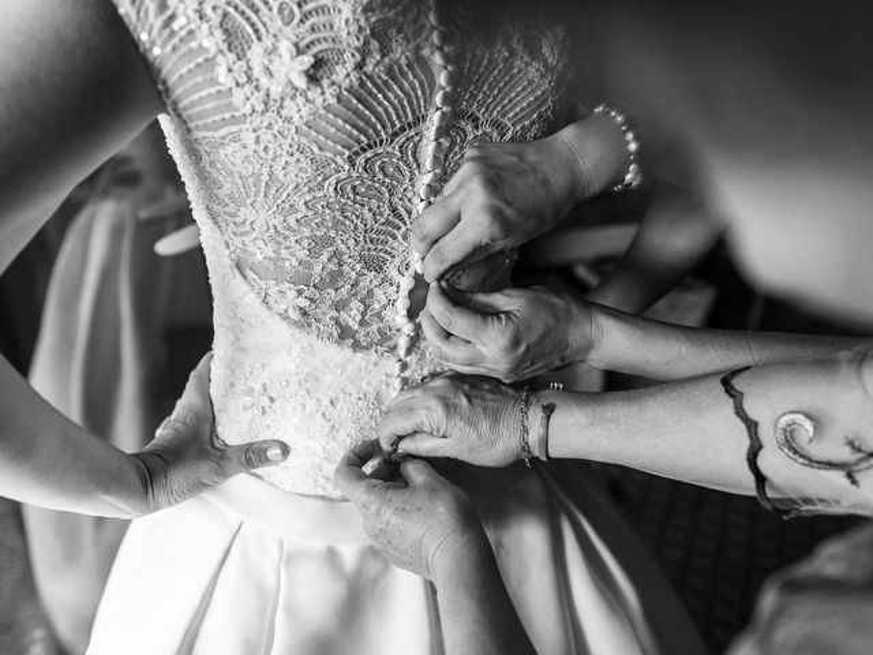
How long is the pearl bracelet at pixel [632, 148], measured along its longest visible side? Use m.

About 0.060 meters.

